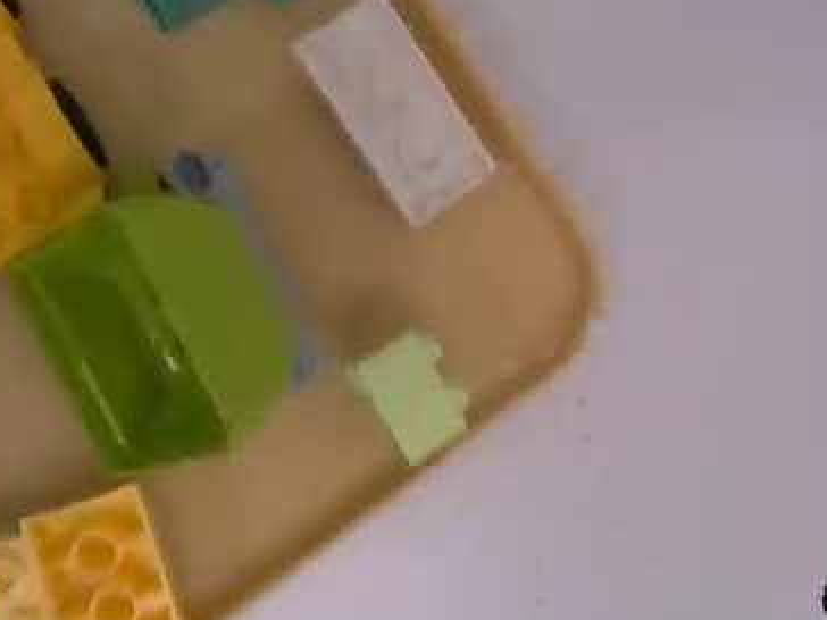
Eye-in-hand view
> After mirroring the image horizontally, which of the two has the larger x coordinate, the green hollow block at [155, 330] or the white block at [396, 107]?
the green hollow block
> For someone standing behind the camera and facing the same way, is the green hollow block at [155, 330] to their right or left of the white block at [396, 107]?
left
